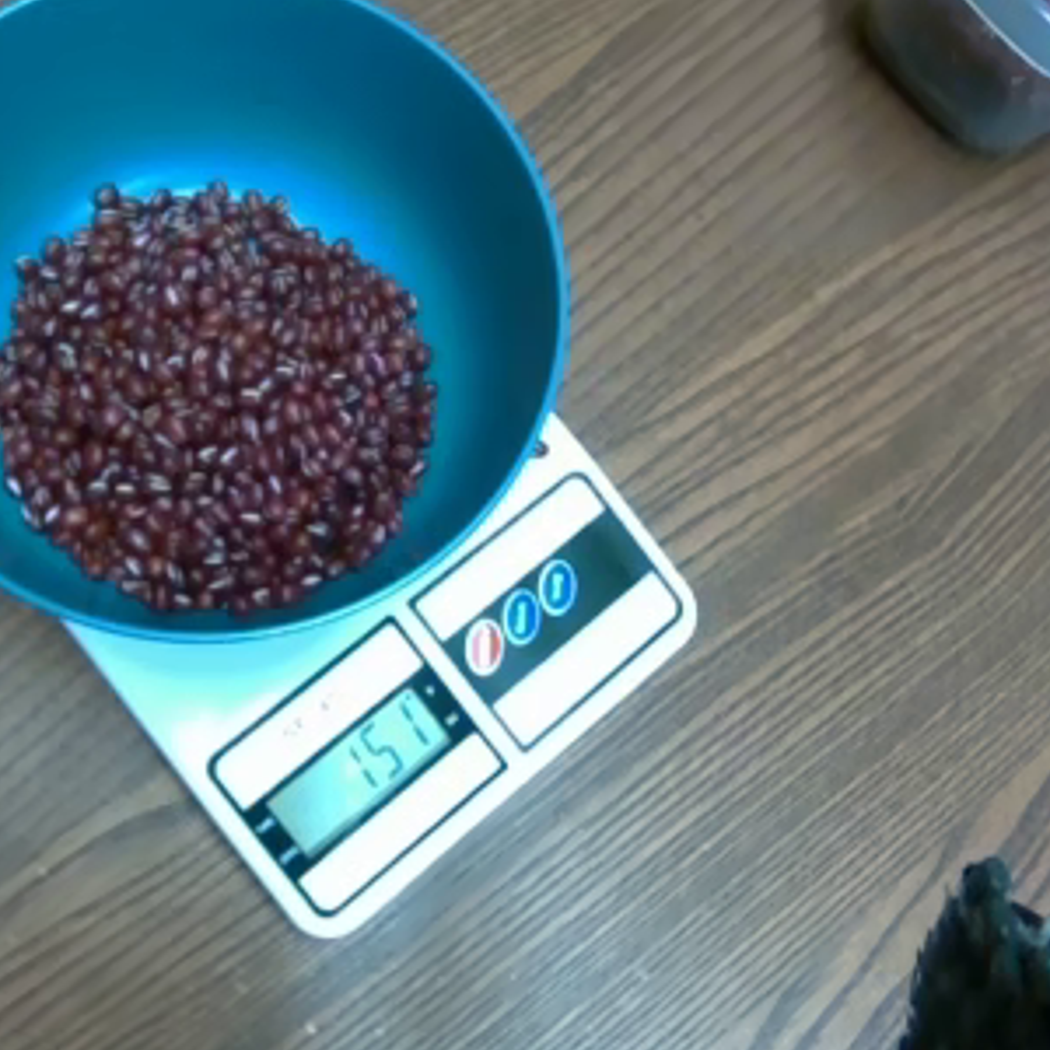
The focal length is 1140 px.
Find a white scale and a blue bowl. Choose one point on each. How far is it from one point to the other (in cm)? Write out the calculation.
White scale: pixel (362, 729), depth ≈ 32.3 cm
Blue bowl: pixel (180, 71), depth ≈ 30.3 cm
Offset across the image ≈ 18.5 cm
Depth offset = 32.3 - 30.3 = 2.0 cm
Distance = sqrt(offset across the image^2 + depth offset^2) = sqrt(18.5^2 + 2.0^2) = 18.6 cm
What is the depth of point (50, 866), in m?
0.322
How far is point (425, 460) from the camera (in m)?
0.314
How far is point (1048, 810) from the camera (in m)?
0.361
